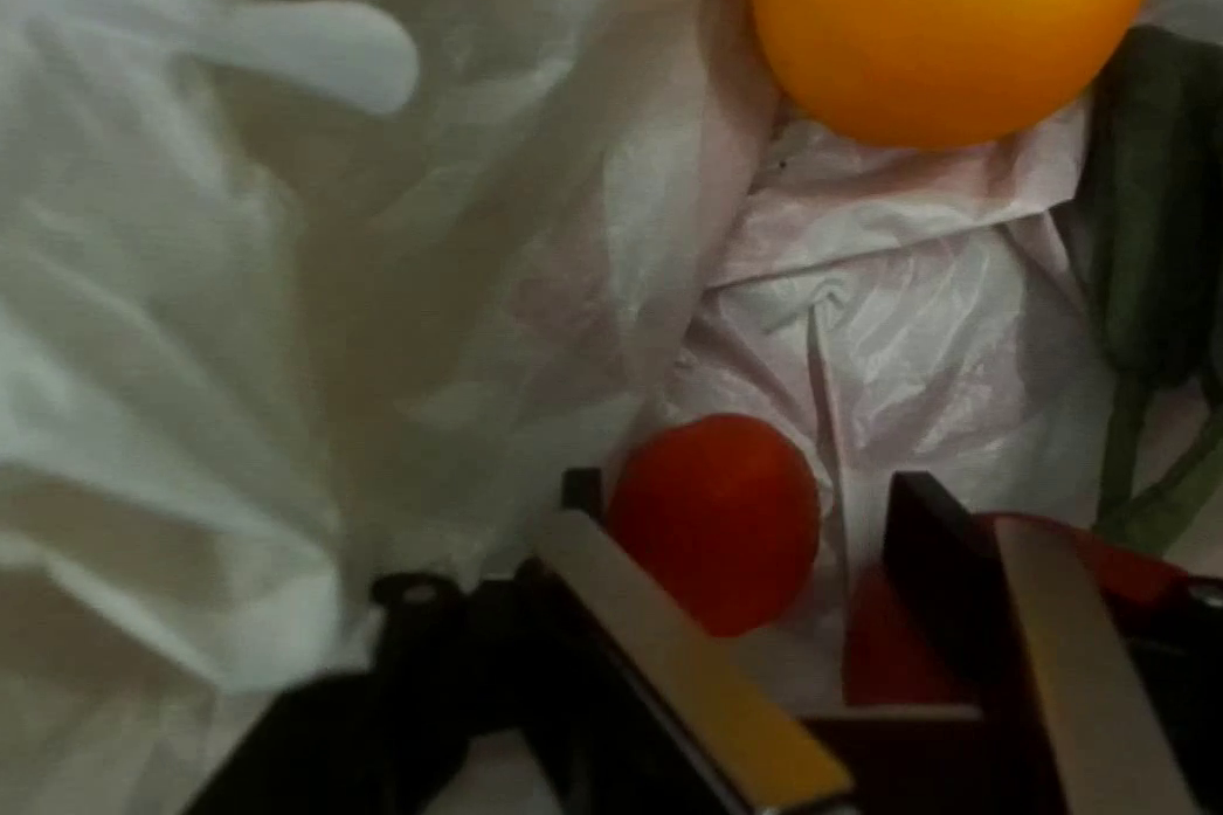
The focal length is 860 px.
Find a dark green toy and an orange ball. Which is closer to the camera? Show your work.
Dark green toy: at (1163, 208), depth ≈ 17.9 cm
Orange ball: at (945, 54), depth ≈ 15.1 cm
Depths: 15.1 < 17.9
Closer to the camera: orange ball
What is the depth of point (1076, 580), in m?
0.12
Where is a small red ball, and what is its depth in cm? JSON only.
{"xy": [714, 524], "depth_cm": 17.1}
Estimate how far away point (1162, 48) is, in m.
0.19
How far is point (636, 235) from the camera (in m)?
0.18
